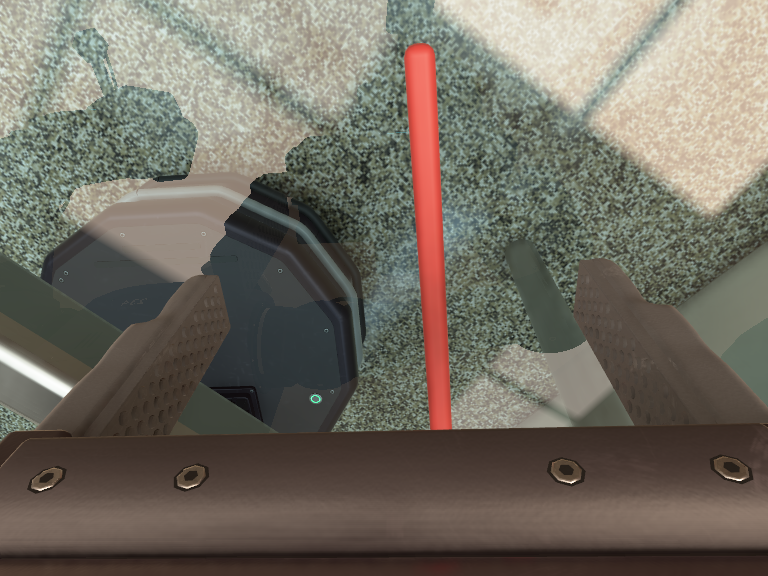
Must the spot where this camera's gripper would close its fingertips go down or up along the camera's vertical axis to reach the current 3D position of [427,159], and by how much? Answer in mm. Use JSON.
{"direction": "up", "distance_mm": 38}

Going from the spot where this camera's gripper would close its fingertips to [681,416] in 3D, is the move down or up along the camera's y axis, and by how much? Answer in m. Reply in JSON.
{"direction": "down", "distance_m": 0.022}

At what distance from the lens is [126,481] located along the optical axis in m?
0.071

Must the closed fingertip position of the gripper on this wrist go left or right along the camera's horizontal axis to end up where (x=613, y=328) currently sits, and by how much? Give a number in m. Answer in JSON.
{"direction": "right", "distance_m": 0.054}

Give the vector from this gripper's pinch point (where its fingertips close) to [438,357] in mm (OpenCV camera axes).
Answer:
(14, 21, 9)

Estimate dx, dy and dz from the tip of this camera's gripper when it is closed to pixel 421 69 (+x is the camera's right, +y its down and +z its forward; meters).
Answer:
(0.006, -0.058, -0.032)

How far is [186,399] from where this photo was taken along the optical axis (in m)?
0.137

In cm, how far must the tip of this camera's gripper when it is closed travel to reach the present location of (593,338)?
5.9

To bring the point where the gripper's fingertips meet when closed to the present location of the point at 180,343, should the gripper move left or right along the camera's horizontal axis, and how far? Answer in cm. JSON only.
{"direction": "left", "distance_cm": 5.7}

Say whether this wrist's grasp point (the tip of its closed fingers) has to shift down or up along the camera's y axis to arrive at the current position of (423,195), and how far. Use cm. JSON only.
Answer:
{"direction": "up", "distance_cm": 2.9}

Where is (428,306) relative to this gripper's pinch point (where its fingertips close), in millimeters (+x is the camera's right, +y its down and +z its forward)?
(10, 4, 0)

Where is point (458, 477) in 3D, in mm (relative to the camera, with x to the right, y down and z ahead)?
(10, 25, 68)

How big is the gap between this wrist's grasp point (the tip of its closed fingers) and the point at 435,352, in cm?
2.4

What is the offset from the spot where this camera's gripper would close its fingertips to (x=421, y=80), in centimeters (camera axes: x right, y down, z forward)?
(0.6, -5.6, -3.1)

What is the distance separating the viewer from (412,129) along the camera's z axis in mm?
140

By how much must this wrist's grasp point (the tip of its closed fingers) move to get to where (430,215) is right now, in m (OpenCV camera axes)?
(0.009, -0.023, -0.014)

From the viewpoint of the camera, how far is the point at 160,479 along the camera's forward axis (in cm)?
7.1

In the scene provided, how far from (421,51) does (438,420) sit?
0.120 metres
